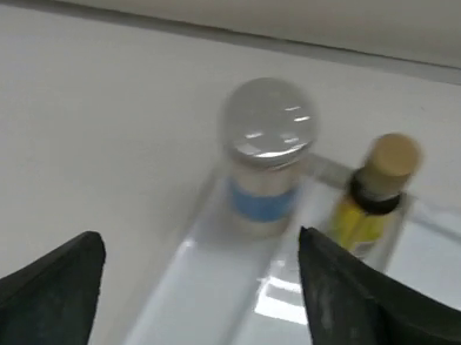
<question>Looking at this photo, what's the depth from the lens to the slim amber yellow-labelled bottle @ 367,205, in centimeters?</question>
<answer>29.2 centimeters.</answer>
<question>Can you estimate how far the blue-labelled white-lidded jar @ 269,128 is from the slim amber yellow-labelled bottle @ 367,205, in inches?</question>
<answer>3.2 inches.</answer>
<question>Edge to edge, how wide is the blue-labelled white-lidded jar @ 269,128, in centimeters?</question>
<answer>4.6 centimeters.</answer>
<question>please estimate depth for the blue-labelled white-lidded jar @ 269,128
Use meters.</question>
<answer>0.270 meters.</answer>
